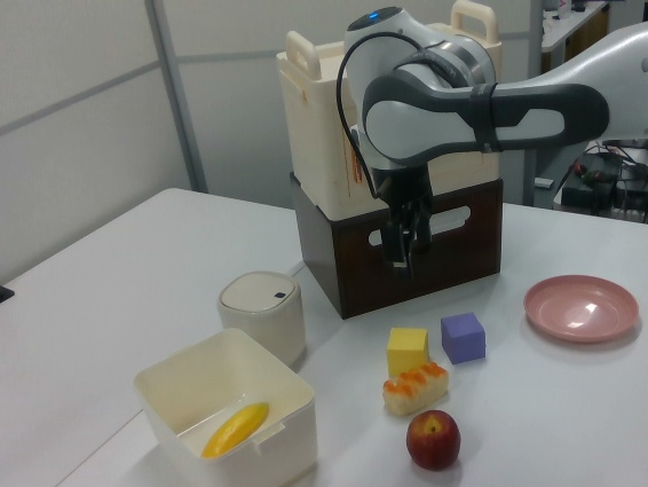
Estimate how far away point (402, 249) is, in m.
0.922
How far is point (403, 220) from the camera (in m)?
0.927
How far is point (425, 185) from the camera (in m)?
0.917
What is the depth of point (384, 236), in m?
0.917
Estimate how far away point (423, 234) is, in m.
1.037
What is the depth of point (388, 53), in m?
0.797
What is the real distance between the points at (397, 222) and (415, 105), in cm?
22.4
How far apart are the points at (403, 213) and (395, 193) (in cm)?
3.2
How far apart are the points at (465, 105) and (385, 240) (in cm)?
27.4
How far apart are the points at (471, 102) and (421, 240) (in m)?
0.384
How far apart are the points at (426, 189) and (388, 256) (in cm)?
10.1
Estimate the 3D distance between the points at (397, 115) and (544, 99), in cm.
14.8
